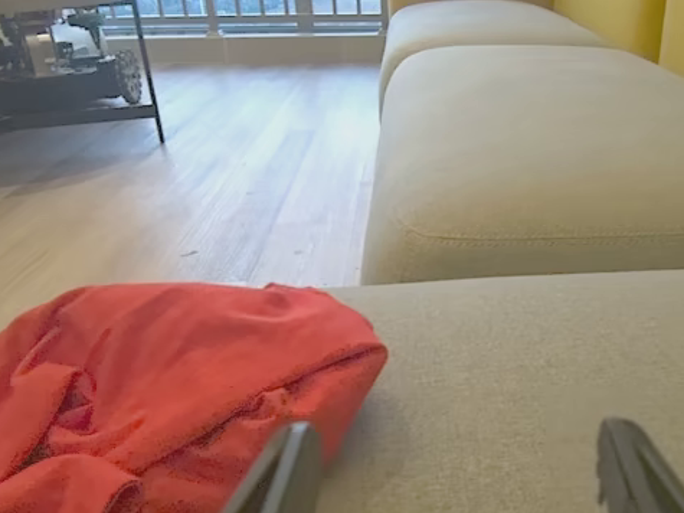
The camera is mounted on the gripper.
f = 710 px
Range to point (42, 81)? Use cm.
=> The camera is 277.4 cm from point (42, 81).
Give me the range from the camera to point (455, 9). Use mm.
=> Roughly 2332 mm.
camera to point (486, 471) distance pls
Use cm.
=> 27.3 cm, roughly.
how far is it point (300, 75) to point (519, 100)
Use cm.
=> Just about 252.5 cm.
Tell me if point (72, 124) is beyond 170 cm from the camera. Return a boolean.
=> true
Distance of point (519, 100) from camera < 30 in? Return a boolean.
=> false
